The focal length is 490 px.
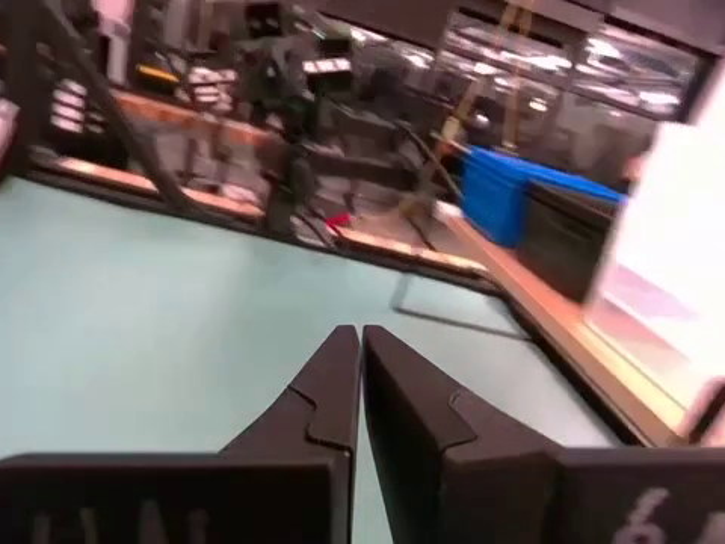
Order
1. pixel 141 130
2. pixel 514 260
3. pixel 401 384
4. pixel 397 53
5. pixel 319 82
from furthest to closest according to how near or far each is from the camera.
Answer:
pixel 397 53 → pixel 141 130 → pixel 319 82 → pixel 514 260 → pixel 401 384

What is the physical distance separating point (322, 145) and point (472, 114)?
355.1 centimetres

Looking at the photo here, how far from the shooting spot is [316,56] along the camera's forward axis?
20.76 inches

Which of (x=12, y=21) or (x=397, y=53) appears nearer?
(x=12, y=21)

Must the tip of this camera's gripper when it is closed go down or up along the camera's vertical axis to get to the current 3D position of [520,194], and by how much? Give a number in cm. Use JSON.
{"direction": "up", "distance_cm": 8.7}

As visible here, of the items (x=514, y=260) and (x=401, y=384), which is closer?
(x=401, y=384)

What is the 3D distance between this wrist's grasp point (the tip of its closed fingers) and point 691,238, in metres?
0.24

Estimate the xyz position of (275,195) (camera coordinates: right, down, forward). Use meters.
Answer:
(-0.125, -0.109, 0.699)

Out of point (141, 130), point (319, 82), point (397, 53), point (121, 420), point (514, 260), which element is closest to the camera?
point (121, 420)

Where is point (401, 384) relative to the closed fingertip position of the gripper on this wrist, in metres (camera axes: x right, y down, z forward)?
(0.004, -0.001, -0.033)

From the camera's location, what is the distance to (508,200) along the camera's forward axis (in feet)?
1.49

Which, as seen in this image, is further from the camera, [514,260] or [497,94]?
[497,94]

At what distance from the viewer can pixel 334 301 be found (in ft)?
2.01

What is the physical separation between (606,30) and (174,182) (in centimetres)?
423.2

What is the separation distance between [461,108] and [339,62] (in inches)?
142.96

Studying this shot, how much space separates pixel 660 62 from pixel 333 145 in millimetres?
4403

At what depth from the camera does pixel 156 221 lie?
2.194 feet

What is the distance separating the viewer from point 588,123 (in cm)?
412.2

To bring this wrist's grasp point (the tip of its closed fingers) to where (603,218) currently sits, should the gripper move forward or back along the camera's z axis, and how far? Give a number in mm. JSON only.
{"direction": "forward", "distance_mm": 246}

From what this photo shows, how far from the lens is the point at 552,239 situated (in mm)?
402

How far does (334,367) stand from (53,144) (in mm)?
744

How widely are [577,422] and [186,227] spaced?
544 mm

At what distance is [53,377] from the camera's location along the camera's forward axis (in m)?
0.34

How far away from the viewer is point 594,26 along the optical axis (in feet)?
12.73

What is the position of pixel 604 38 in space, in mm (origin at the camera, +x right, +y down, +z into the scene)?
(1866, -1804, 3924)

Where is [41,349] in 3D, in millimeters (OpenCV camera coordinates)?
(-248, 60, 360)

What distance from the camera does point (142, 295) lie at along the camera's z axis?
48.0 centimetres
